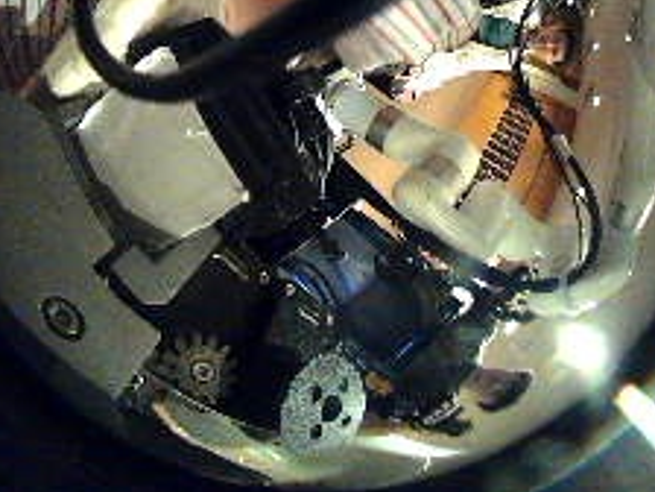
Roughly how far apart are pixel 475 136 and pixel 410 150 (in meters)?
5.310

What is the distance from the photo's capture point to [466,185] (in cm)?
33.2

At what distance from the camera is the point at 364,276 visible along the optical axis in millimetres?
882

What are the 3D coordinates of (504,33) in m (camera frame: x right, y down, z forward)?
(0.860, -0.754, 0.511)

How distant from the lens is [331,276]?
2.863 feet

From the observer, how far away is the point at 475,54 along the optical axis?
0.647 meters

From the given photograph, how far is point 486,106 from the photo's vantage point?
12.778ft

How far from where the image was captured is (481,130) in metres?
4.062

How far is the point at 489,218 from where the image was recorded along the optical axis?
0.307m

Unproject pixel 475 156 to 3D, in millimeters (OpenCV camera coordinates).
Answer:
(251, -115, 324)

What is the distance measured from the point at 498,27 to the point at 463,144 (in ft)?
2.970

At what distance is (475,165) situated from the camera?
1.085 feet

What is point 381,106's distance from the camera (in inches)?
13.92

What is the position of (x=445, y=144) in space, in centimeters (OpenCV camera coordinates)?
(19.5, -13.8, 31.6)
